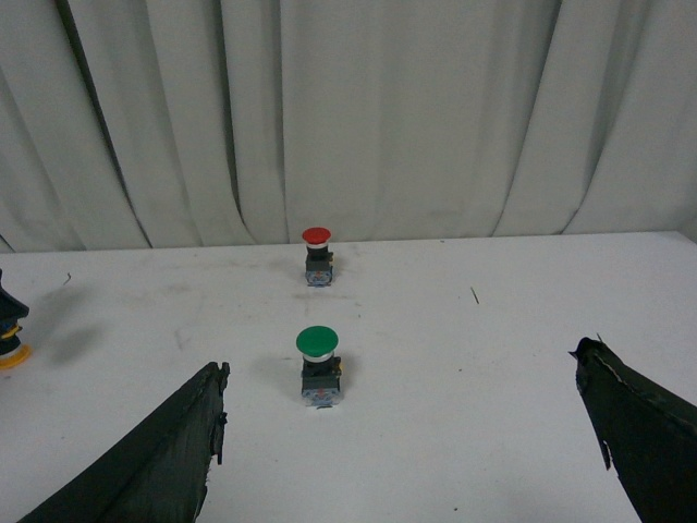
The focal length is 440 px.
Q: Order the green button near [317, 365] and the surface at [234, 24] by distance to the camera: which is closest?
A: The green button near [317, 365].
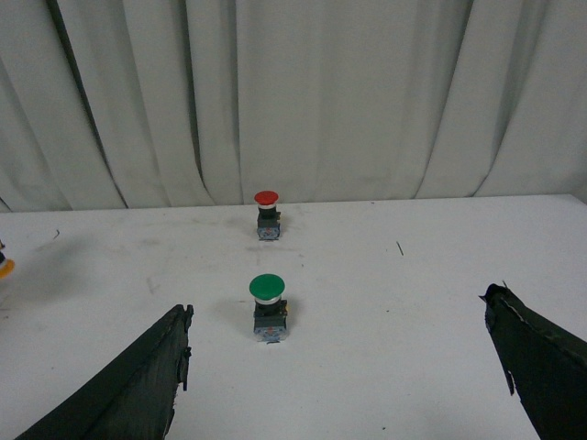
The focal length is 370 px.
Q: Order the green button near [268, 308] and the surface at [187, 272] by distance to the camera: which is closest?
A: The green button near [268, 308].
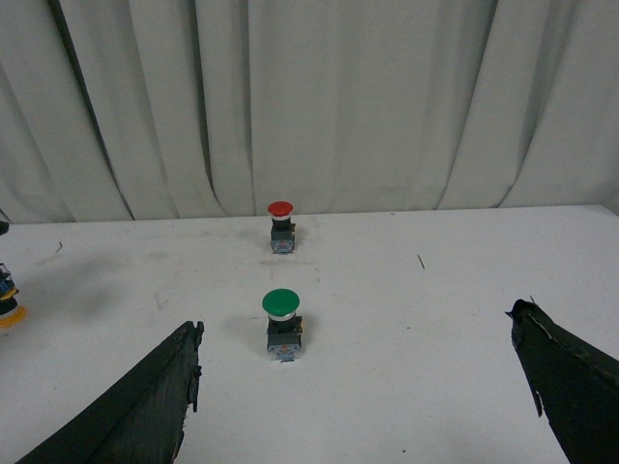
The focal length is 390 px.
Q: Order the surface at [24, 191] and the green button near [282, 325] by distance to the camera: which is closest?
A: The green button near [282, 325].
